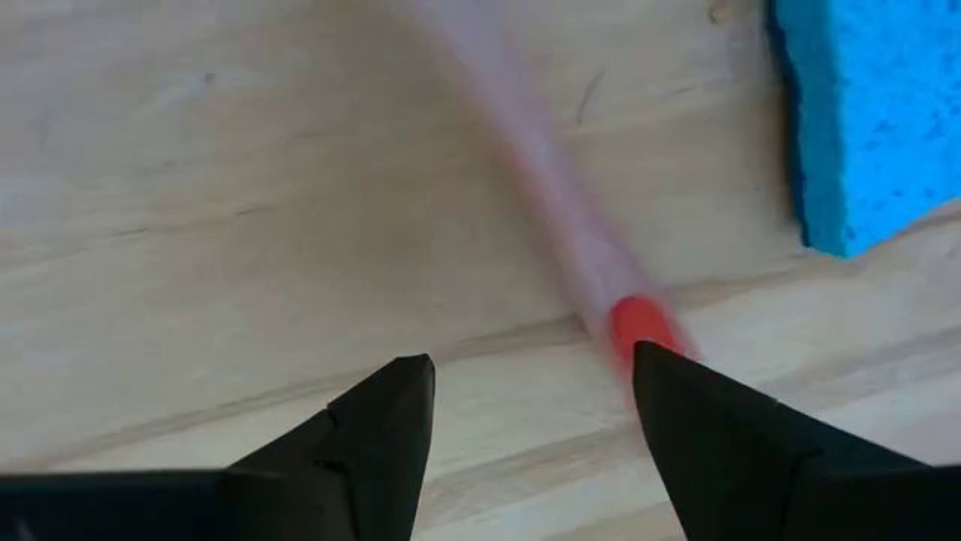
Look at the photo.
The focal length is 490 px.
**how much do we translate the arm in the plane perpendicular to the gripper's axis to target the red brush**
2.8 centimetres right, 0.0 centimetres up

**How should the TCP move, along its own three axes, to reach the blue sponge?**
6.7 centimetres right, 6.5 centimetres up, 1.0 centimetres forward

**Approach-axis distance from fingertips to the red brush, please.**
2.5 centimetres

